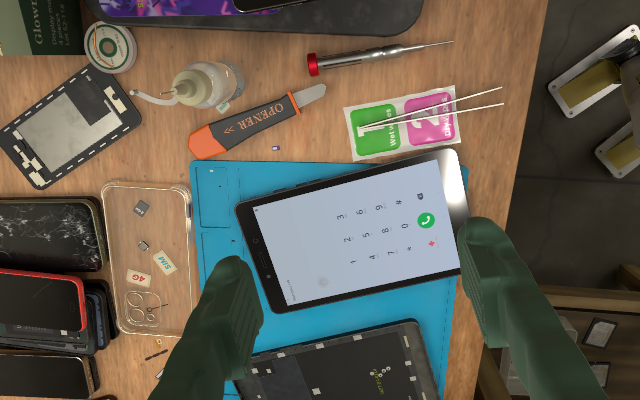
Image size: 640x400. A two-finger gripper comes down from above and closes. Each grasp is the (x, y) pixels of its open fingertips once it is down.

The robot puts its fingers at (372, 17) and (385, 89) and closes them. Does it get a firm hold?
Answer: Yes

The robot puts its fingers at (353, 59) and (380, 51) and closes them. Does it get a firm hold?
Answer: No

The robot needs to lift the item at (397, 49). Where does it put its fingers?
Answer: [[376, 32], [382, 75]]

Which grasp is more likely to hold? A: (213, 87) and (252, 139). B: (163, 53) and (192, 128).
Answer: B

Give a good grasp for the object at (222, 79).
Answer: [[185, 60], [197, 113]]

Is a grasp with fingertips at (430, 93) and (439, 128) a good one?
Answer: Yes

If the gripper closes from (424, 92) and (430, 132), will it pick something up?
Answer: Yes

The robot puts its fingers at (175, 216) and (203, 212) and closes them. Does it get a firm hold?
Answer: Yes

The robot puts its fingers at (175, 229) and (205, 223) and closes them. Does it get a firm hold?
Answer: Yes

